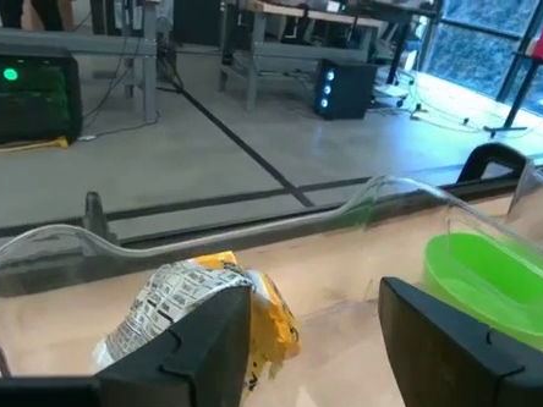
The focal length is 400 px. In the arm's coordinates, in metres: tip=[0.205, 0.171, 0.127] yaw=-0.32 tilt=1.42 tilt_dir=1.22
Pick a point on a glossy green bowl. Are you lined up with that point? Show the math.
Glossy green bowl: pixel (503, 287)
Going straight down, the gripper lands: below the image
Error right in the image: about 0.210 m
Error up in the image: about 0.197 m
Image right, in the arm's axes = (cos(yaw), sin(yaw)) = (cos(-0.32), sin(-0.32)) = (0.949, -0.315)
Image up, in the arm's axes = (-sin(yaw), cos(yaw)) = (0.315, 0.949)
Move = error right * image right + error up * image up = 0.210 * (0.949, -0.315) + 0.197 * (0.315, 0.949) = (0.261, 0.121) m
Goal = tip + move = (0.205, 0.171) + (0.261, 0.121) = (0.466, 0.292) m
Length of the move = sqrt(0.261^2 + 0.121^2) = 0.288 m
Lined up (within 0.02 m)? 0.288 >= 0.02, so no
